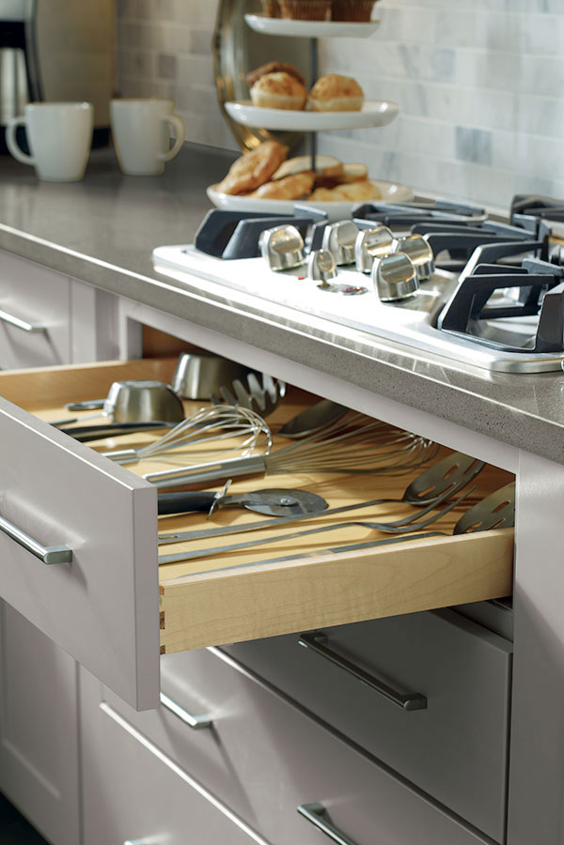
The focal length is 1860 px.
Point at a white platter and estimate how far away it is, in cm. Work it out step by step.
Pixel: (287, 206)
Edges: (213, 204), (413, 196)
Apparent span = √((413 − 213)² + (204 − 196)²) = 200 px
Physical span ≈ 23.2 cm
Distance = focal length × physical span / apparent span = 1860 × 23.2 / 200 = 215.8 cm
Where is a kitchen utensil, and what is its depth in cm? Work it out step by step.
Pixel: (413, 494)
Edges: (159, 542), (480, 471)
Apparent span = √((480 − 159)² + (542 − 471)²) = 329 px
Physical span ≈ 29.9 cm
Distance = focal length × physical span / apparent span = 1860 × 29.9 / 329 = 169.0 cm
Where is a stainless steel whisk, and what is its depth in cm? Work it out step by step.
Pixel: (319, 455)
Edges: (147, 478), (431, 441)
Apparent span = √((431 − 147)² + (478 − 441)²) = 286 px
Physical span ≈ 28.1 cm
Distance = focal length × physical span / apparent span = 1860 × 28.1 / 286 = 182.7 cm
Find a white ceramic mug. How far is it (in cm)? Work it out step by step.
Pixel: (54, 139)
Edges: (6, 130), (90, 145)
Apparent span = √((90 − 6)² + (145 − 130)²) = 85 px
Physical span ≈ 12.0 cm
Distance = focal length × physical span / apparent span = 1860 × 12.0 / 85 = 262.6 cm
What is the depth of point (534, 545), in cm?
151.7
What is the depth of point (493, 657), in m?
1.545
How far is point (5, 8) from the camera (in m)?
2.833
